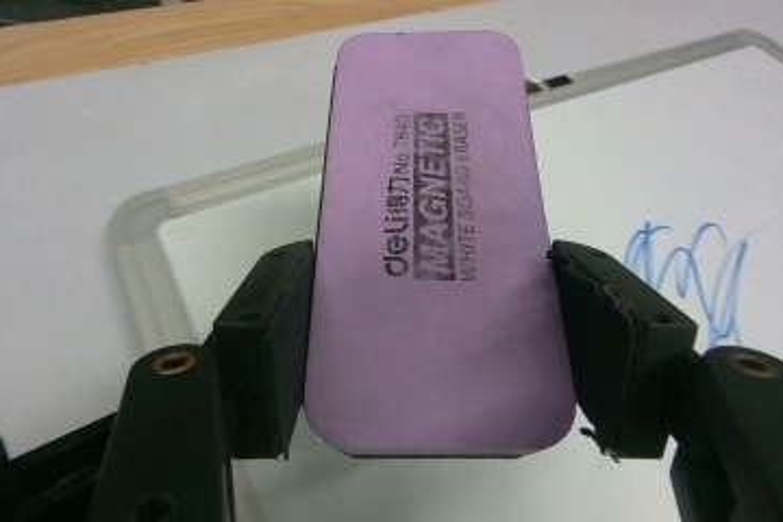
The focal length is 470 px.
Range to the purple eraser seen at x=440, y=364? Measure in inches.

Around 3.3 inches.

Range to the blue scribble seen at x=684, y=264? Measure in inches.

Around 8.4 inches.

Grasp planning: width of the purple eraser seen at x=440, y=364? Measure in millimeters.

Approximately 45 millimeters.

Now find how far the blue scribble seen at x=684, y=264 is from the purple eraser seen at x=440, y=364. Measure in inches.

They're about 7.1 inches apart.

